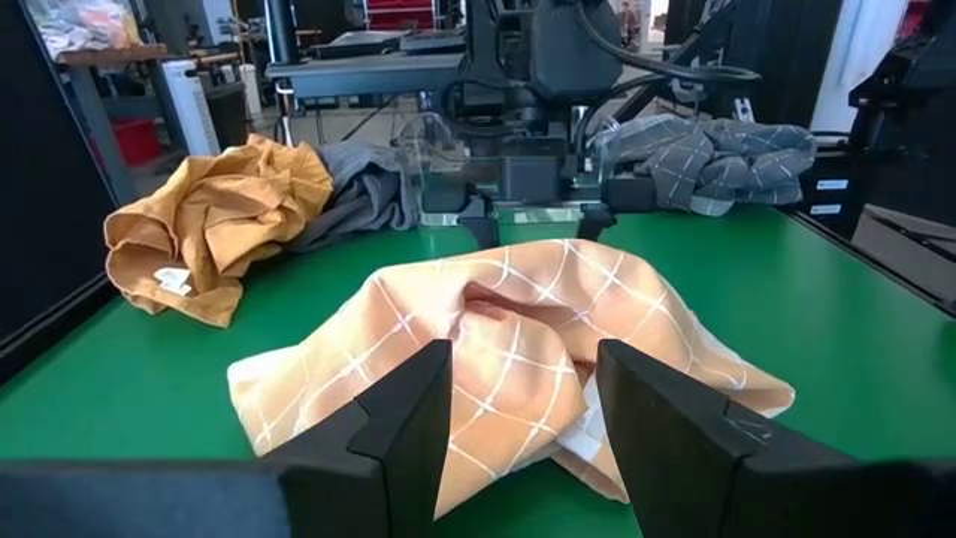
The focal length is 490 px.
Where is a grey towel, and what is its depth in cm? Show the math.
Pixel: (374, 203)
Endpoints: (334, 144), (354, 232)
Size in pixels = sqrt((354 - 334)^2 + (232 - 144)^2) = 90 px
Real size: about 11.1 cm
Distance = focal length * real size / size in pixels = 490 * 11.1 / 90 = 60.4 cm
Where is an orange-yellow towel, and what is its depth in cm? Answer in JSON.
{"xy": [236, 202], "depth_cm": 47.7}
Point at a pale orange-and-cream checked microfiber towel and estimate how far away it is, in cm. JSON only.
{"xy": [526, 301], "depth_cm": 21.7}
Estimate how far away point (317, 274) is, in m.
0.49
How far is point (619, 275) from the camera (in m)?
0.23
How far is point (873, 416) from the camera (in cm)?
29.6
